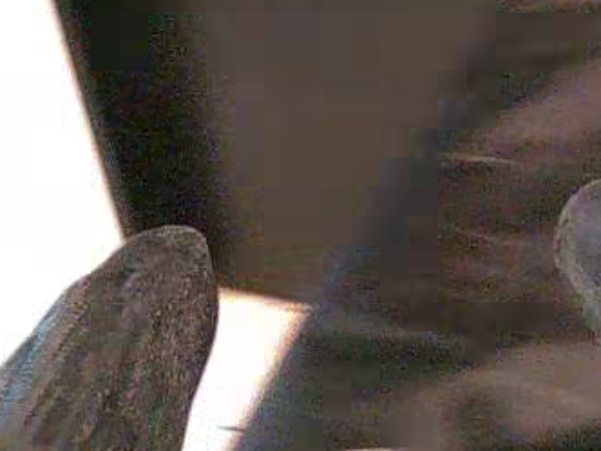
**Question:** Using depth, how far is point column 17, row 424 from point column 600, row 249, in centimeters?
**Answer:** Roughly 7.1 centimeters.

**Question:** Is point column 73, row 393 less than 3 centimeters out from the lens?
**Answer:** Nope.

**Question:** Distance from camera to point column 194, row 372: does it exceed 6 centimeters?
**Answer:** Yep.

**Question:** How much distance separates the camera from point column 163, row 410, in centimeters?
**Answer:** Roughly 8.2 centimeters.

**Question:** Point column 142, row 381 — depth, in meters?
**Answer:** Roughly 0.077 meters.

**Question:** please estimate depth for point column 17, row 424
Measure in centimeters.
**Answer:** Roughly 6.5 centimeters.

